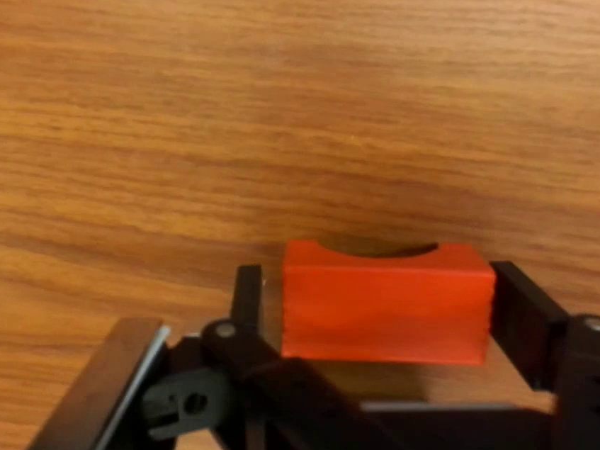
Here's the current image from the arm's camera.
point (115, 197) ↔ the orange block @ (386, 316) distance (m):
0.10
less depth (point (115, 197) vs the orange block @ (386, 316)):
orange block @ (386, 316)
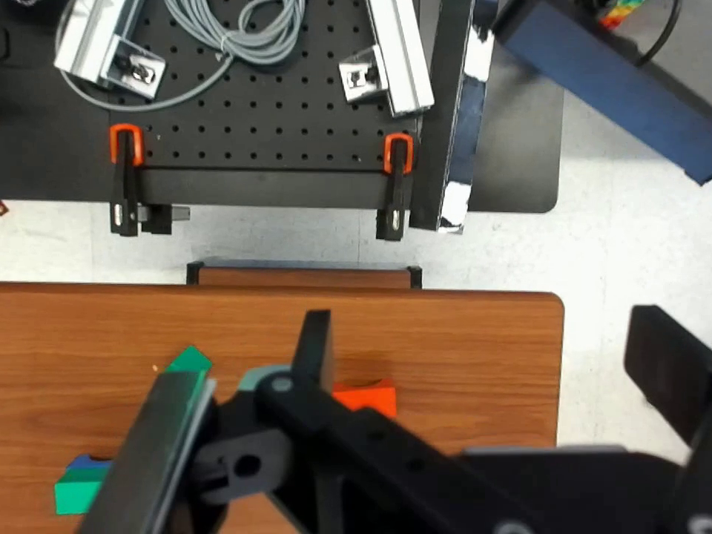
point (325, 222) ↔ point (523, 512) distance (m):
1.23
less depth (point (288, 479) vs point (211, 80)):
point (288, 479)
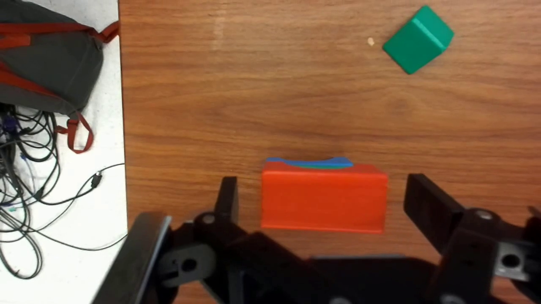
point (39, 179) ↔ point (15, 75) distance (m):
0.41
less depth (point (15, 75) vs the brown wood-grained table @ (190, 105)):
brown wood-grained table @ (190, 105)
